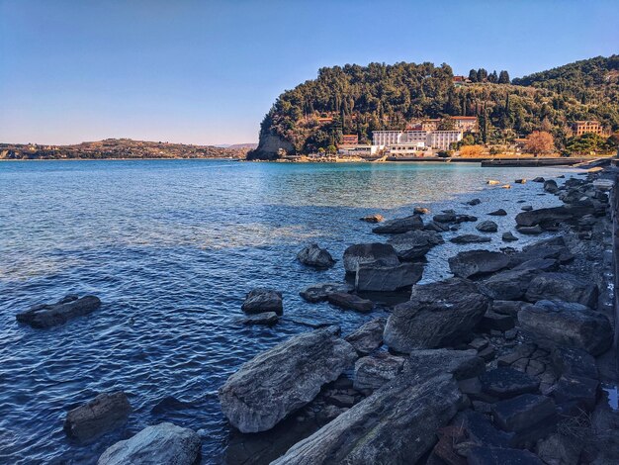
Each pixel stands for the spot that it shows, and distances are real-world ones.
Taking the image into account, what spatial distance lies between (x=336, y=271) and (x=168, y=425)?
1521cm

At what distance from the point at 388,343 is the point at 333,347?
2297mm

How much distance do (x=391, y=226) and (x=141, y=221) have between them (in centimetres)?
2652

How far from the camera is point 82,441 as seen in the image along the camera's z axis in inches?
388

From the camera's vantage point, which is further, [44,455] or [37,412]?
[37,412]

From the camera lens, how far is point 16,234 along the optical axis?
34.9m

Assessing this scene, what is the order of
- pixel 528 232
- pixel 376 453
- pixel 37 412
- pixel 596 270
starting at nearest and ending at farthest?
pixel 376 453 < pixel 37 412 < pixel 596 270 < pixel 528 232

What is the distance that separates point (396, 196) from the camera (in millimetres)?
62000

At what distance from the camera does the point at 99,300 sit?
61.9 ft

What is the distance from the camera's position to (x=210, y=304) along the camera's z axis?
18.9m

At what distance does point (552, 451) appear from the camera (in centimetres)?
746

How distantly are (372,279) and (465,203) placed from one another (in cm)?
3852

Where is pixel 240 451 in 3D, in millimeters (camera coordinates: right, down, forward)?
(-1611, 5133, 9281)

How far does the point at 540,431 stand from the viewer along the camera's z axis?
8062mm

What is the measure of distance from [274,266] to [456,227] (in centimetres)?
1973

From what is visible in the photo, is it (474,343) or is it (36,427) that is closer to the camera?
(36,427)

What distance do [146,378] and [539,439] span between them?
10.9 metres

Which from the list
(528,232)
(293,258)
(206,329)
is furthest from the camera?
(528,232)

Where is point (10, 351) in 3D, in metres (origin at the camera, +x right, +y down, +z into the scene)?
(-10.95, 4.36, 14.50)

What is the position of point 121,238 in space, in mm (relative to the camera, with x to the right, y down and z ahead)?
(-15906, 543, 33438)

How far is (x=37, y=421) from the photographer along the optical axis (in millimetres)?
10781

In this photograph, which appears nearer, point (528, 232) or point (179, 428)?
point (179, 428)

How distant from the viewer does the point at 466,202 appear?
5422 centimetres
